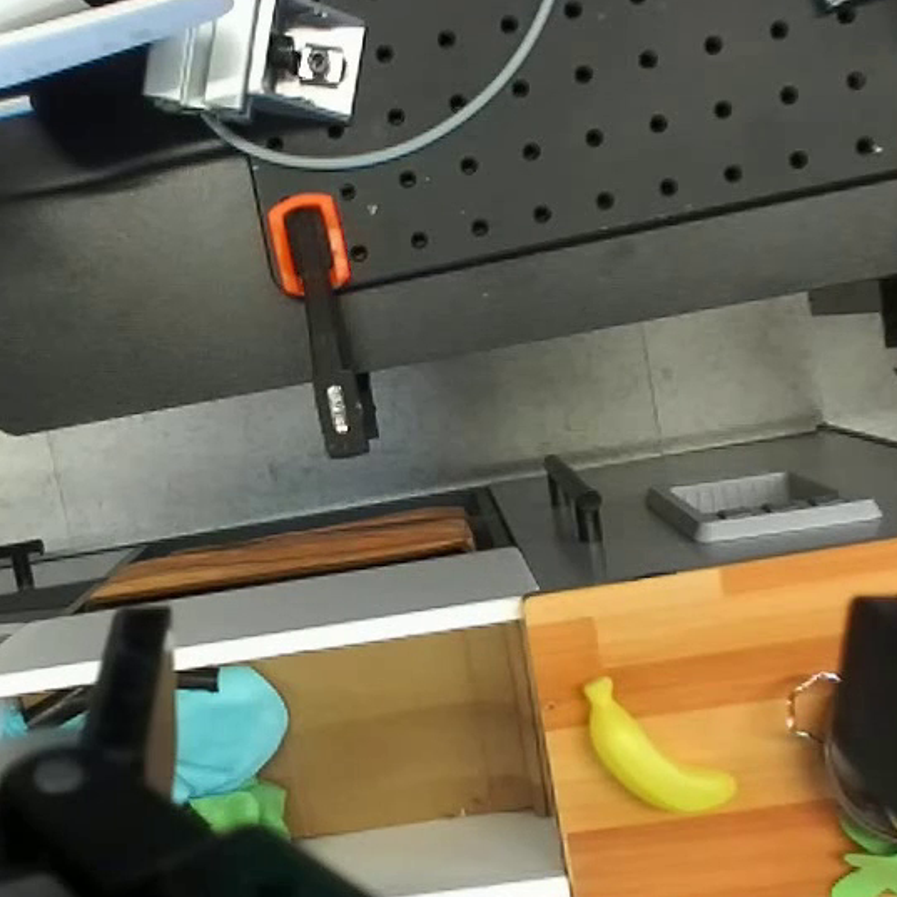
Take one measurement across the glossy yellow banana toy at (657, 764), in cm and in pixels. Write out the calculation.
True size ≈ 8.2 cm
Edges: (590, 711), (713, 809)
Apparent size = sqrt((713 - 590)^2 + (809 - 711)^2) = 157 px
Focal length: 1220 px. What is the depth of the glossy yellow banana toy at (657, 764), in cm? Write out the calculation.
Distance = focal length * true size / apparent size = 1220 * 8.2 / 157 = 63.7 cm
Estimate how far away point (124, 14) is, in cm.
41.8
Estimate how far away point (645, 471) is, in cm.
116.6
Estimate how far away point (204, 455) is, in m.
1.327
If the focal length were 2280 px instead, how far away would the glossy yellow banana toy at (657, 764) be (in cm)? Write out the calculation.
Distance = focal length * true size / apparent size = 2280 * 8.2 / 157 = 119.1 cm
